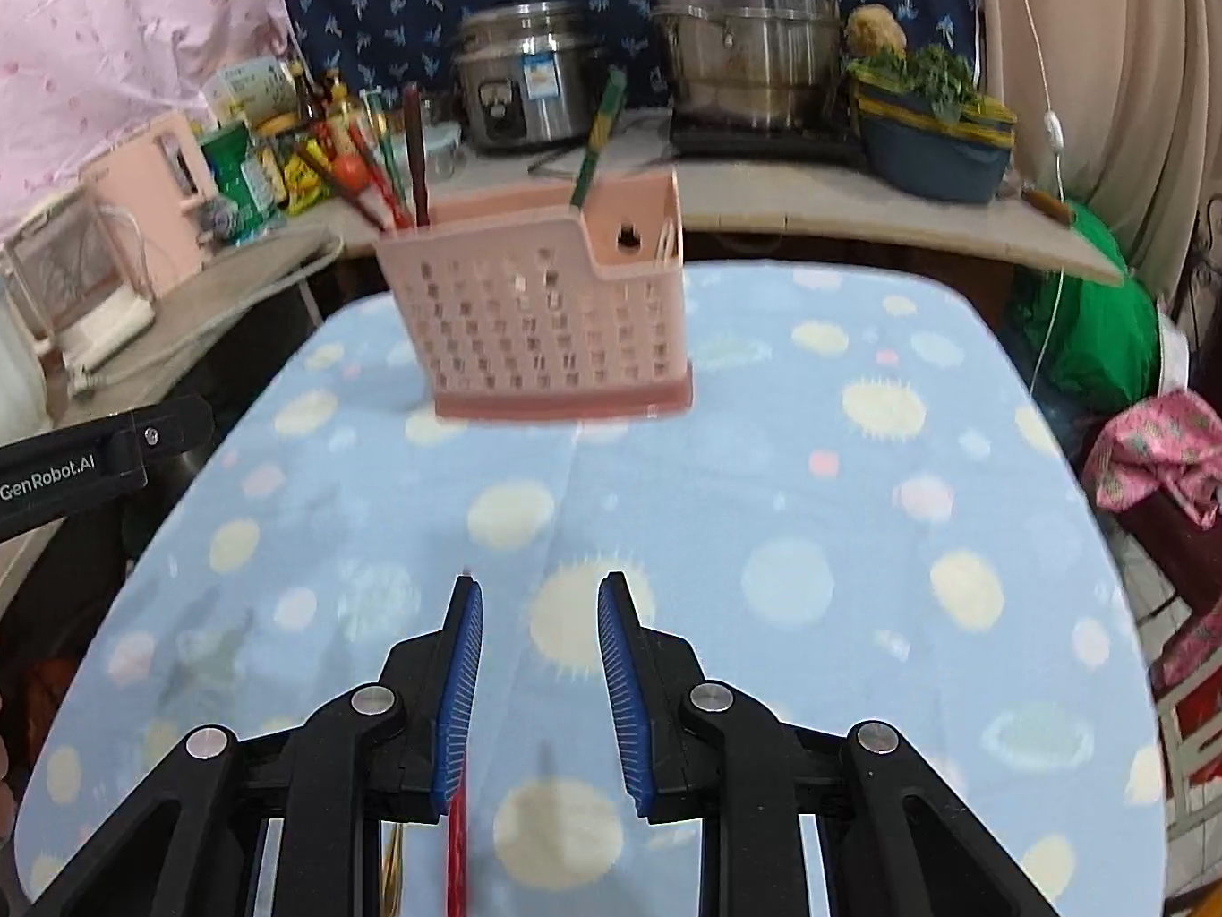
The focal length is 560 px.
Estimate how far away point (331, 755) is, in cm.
6.5
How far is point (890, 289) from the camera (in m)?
0.431
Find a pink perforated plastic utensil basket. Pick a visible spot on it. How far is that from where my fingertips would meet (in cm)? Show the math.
Where the fingertips would meet: pixel (543, 610), depth ≈ 12.9 cm
Pink perforated plastic utensil basket: pixel (537, 310), depth ≈ 32.1 cm
Forward = object depth − fingertip depth = 32.1 − 12.9 = 19.2 cm
Right of the fingertips ≈ -0.2 cm
Down from the fingertips ≈ -12.4 cm
Distance = √(forward² + right² + down²) = √(19.2² + (-0.2)² + (-12.4)²) = 22.9 cm
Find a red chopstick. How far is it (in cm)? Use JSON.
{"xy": [453, 864], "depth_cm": 18.4}
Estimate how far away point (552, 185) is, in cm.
32.5
